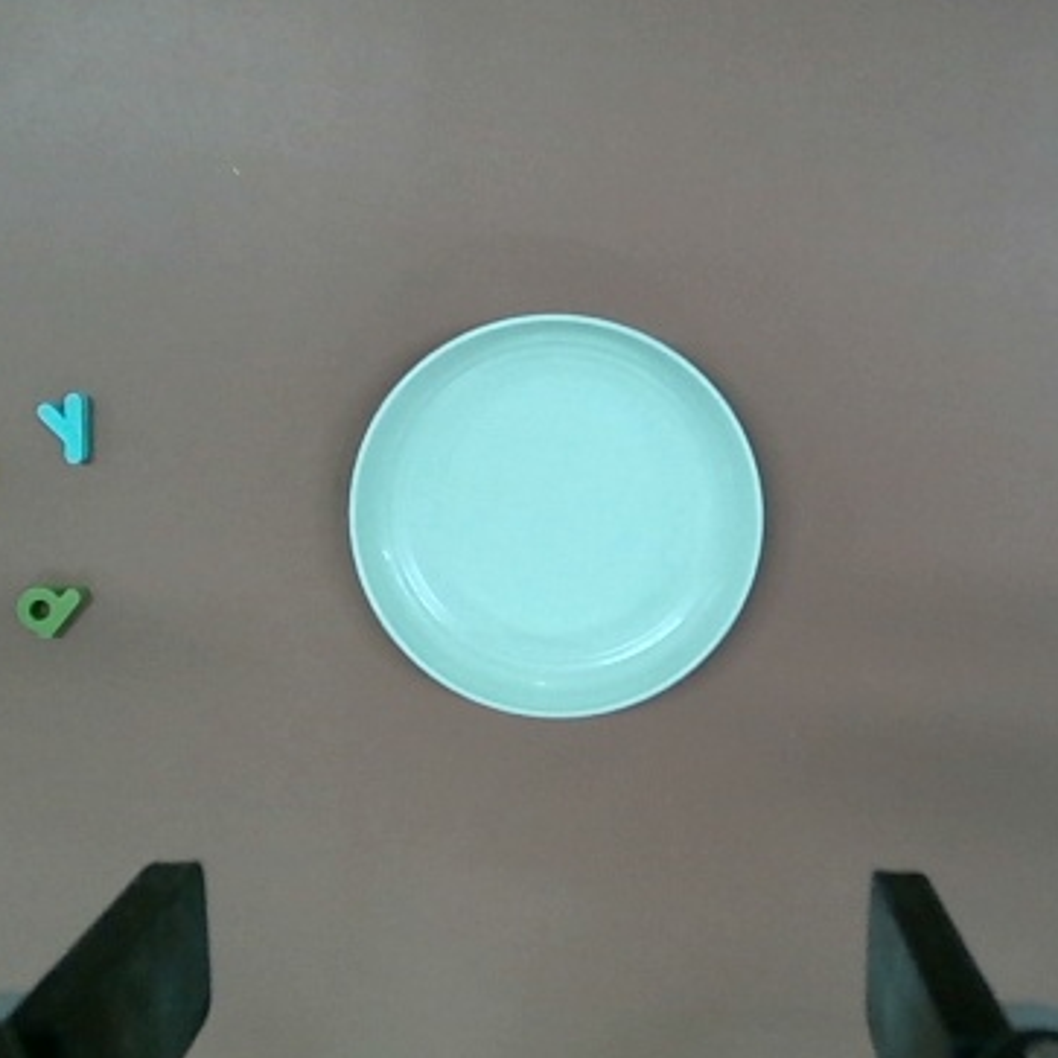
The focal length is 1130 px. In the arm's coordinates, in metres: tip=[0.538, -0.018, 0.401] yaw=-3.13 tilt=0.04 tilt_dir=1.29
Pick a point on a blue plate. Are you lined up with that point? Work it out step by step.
Blue plate: pixel (552, 494)
Where the gripper would land: (602, 479)
Error right in the image ≈ -0.025 m
Error up in the image ≈ -0.007 m
Image right, in the arm's axes = (cos(yaw), sin(yaw)) = (cos(-3.13), sin(-3.13)) = (-1.000, -0.012)
Image up, in the arm's axes = (-sin(yaw), cos(yaw)) = (0.012, -1.000)
Move = error right * image right + error up * image up = -0.025 * (-1.000, -0.012) + (-0.007) * (0.012, -1.000) = (0.025, 0.007) m
Goal = tip + move = (0.538, -0.018) + (0.025, 0.007) = (0.563, -0.011) m
Length of the move = sqrt(0.025^2 + 0.007^2) = 0.026 m
Lined up (within 0.02 m)? 0.026 >= 0.02, so no
